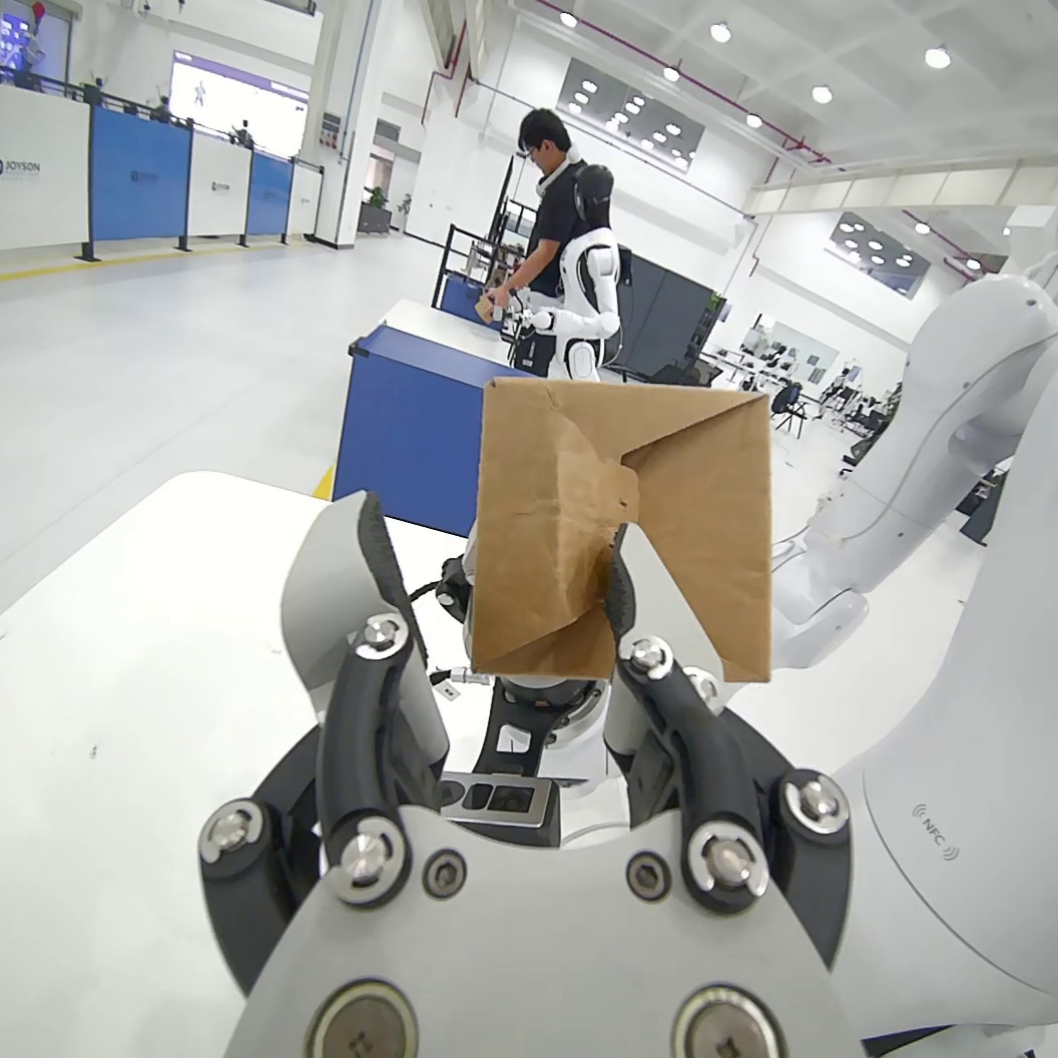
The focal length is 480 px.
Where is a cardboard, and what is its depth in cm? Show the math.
Location: (577, 461)
Edge pixels: (476, 525), (771, 537)
Size in the image = sqrt((771 - 476)^2 + (537 - 525)^2) = 295 px
Physical size ≈ 8.1 cm
Depth = focal length * physical size / size in the image = 480 * 8.1 / 295 = 13.2 cm
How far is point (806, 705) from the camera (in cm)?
208.5
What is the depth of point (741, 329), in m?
6.850
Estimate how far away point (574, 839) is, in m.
0.424
